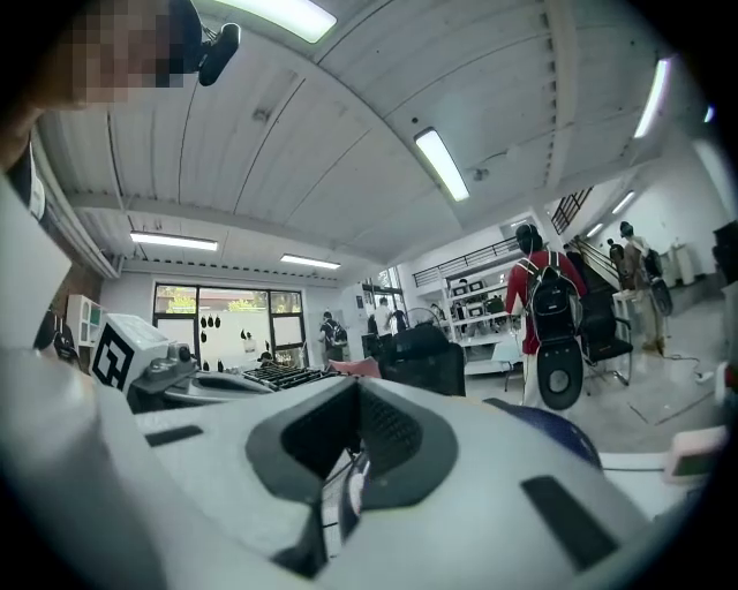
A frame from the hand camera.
Determine whether the spot at pixel (398, 142) is positioned farther from the camera than the spot at pixel (270, 339).
1: Yes
2: No
2
Determine whether the spot at pixel (351, 322) is positioned farther from the camera than the spot at pixel (314, 316).
1: No
2: Yes
2
Determine whether the spot at pixel (281, 322) is positioned farther from the camera than the spot at pixel (346, 251).
1: No
2: Yes
2
How far is the spot at pixel (360, 228) from me, looking through this camera?
1: 2.9 metres
2: 0.8 metres
3: 1.5 metres
1
How far is the spot at pixel (281, 322) away from the spot at pixel (398, 142)?
1: 2.5 metres
2: 13.1 metres
3: 4.4 metres
4: 7.6 metres
3
Can you measure the spot at pixel (270, 339) to the spot at pixel (360, 228)?
1: 3.3 metres
2: 5.4 metres
3: 2.1 metres
1
